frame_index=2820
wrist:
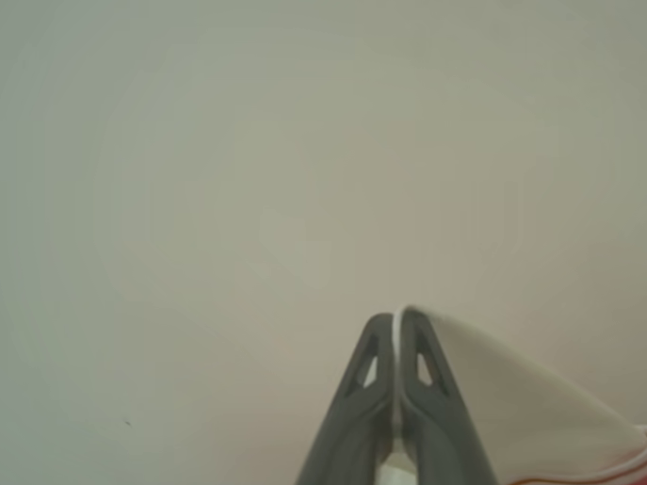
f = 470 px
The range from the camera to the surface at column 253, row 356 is 41 cm.
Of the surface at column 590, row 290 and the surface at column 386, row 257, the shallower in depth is the surface at column 590, row 290.
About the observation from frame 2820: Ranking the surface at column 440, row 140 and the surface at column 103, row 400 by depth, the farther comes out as the surface at column 103, row 400.
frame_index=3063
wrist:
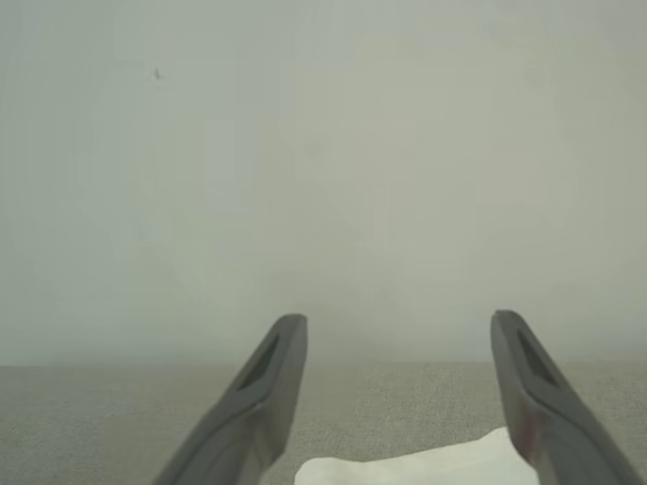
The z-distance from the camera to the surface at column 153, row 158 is 56 cm.
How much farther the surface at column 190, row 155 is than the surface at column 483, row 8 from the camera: 14 cm.
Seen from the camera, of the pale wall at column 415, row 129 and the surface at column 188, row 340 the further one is the surface at column 188, row 340.
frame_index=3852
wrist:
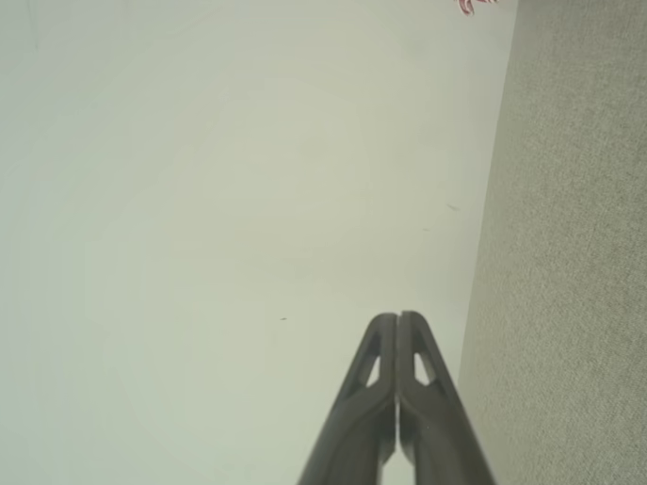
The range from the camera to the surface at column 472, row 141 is 58 cm.
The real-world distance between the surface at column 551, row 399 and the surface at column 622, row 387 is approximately 7 cm.
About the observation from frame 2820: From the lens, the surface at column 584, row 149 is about 32 cm away.
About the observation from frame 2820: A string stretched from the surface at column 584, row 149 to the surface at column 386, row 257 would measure 17 cm.
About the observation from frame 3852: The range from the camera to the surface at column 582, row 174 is 25 cm.
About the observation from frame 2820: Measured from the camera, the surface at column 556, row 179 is 33 cm away.
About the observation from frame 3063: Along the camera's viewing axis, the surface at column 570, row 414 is 7 cm out.
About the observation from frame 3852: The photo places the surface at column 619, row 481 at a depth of 18 cm.
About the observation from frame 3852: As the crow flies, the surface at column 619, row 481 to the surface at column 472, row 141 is 46 cm.
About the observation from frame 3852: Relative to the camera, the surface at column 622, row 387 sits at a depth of 19 cm.
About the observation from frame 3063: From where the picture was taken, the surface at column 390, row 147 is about 46 cm away.
